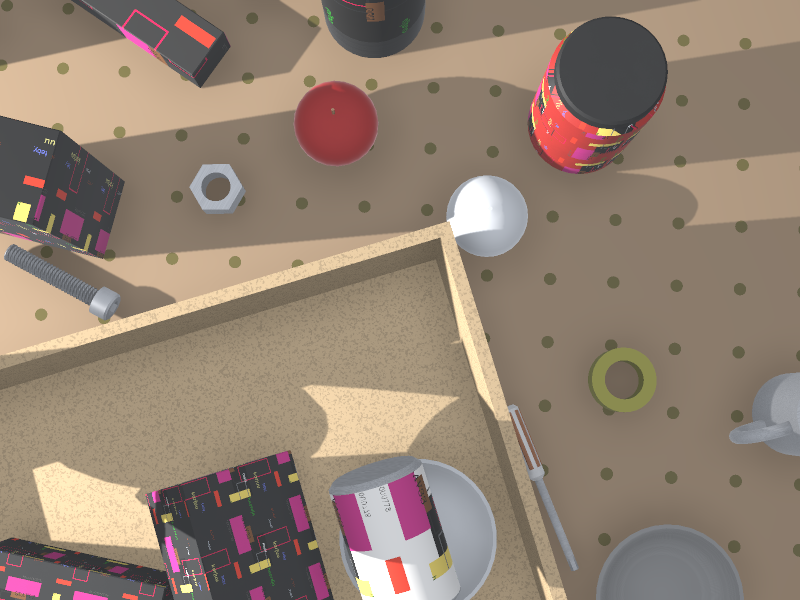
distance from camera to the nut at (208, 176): 35 inches.
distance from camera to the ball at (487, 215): 33 inches.
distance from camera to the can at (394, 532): 30 inches.
